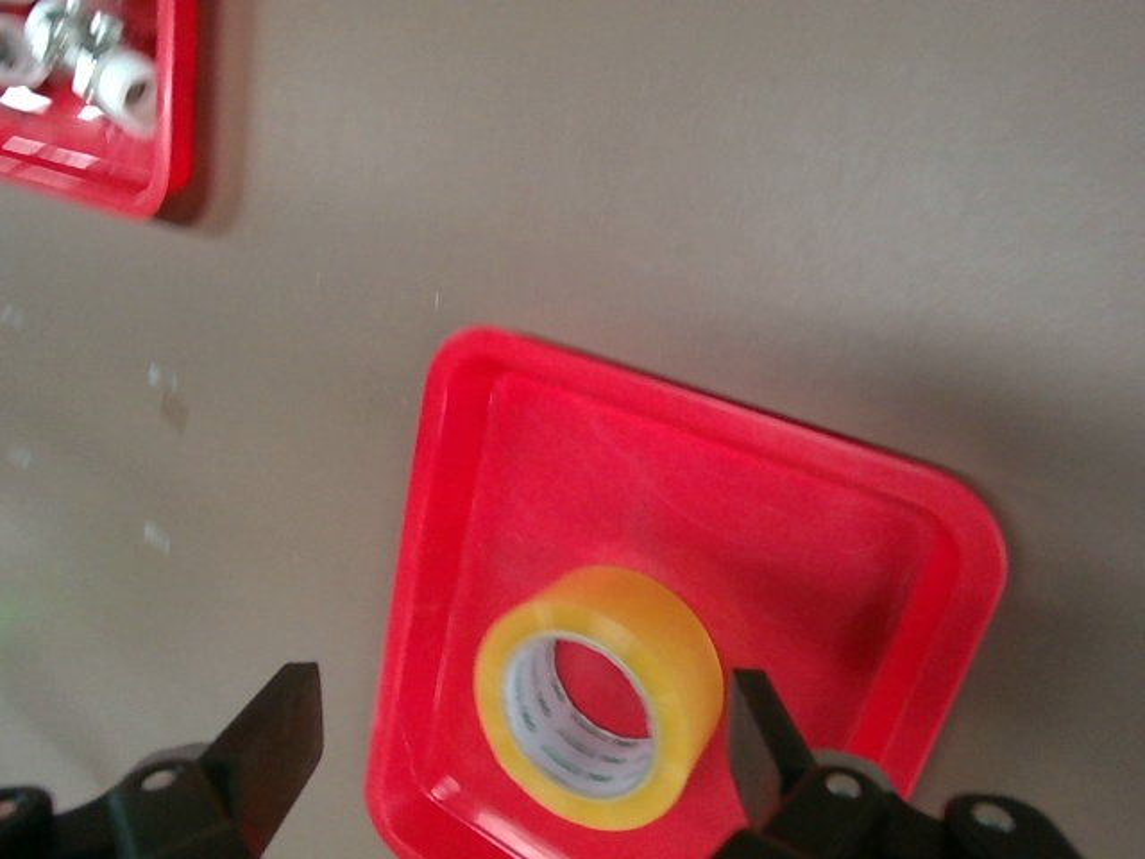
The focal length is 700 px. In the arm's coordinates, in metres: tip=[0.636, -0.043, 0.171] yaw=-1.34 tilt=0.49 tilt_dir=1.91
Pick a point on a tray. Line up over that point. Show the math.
Tray: at (771, 485)
Going straight down, the gripper lands at: (728, 505)
Error right in the image ≈ 0.019 m
Error up in the image ≈ 0.011 m
Image right, in the arm's axes = (cos(yaw), sin(yaw)) = (cos(-1.34), sin(-1.34)) = (0.229, -0.973)
Image up, in the arm's axes = (-sin(yaw), cos(yaw)) = (0.973, 0.229)
Move = error right · image right + error up · image up = 0.019 · (0.229, -0.973) + 0.011 · (0.973, 0.229) = (0.015, -0.016) m
New position = tip + move = (0.636, -0.043) + (0.015, -0.016) = (0.651, -0.059) m
Distance to move = √(0.015² + (-0.016)²) = 0.022 m
Lined up before the move (within 0.02 m)? 0.022 ≥ 0.02, so no
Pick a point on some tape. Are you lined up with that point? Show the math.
Tape: at (602, 697)
Going straight down, the gripper lands at: (728, 505)
Error right in the image ≈ -0.067 m
Error up in the image ≈ -0.114 m
Image right, in the arm's axes = (cos(yaw), sin(yaw)) = (cos(-1.34), sin(-1.34)) = (0.229, -0.973)
Image up, in the arm's axes = (-sin(yaw), cos(yaw)) = (0.973, 0.229)
Move = error right · image right + error up · image up = -0.067 · (0.229, -0.973) + (-0.114) · (0.973, 0.229) = (-0.126, 0.039) m
New position = tip + move = (0.636, -0.043) + (-0.126, 0.039) = (0.510, -0.004) m
Distance to move = √((-0.126)² + 0.039²) = 0.132 m
Lined up (within 0.02 m)? 0.132 ≥ 0.02, so no
